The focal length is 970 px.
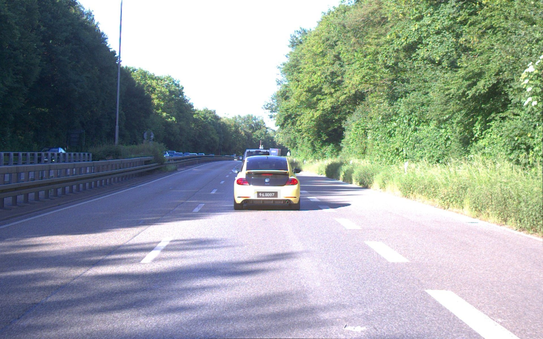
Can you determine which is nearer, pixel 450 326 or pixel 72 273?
pixel 450 326

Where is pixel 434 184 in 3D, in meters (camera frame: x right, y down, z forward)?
(5.18, 0.57, 30.44)

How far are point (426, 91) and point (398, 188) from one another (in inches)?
546

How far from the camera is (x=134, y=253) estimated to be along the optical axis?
577 inches

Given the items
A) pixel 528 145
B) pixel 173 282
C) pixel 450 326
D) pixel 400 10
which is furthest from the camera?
pixel 400 10

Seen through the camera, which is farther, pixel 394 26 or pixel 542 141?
pixel 394 26

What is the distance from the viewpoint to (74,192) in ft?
106

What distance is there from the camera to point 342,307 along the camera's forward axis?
31.8ft

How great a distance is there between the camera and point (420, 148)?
52990 millimetres

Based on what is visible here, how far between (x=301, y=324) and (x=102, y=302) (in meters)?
2.33

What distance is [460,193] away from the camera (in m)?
26.5

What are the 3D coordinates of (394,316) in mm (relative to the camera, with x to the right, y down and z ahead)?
(1191, 1421, 9230)

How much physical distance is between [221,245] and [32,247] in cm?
304

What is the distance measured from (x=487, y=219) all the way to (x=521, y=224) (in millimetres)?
2422

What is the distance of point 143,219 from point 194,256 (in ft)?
25.4

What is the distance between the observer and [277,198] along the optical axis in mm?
24506

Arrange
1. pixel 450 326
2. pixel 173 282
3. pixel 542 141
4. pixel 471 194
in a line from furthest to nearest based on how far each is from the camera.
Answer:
1. pixel 542 141
2. pixel 471 194
3. pixel 173 282
4. pixel 450 326

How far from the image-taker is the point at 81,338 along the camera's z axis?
26.3ft

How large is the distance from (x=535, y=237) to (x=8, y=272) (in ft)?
33.6

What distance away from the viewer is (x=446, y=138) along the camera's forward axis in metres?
45.5

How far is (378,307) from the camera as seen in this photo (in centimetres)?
971

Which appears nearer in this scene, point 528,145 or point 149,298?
point 149,298

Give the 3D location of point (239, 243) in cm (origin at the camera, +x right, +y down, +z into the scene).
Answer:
(-50, 131, 1644)
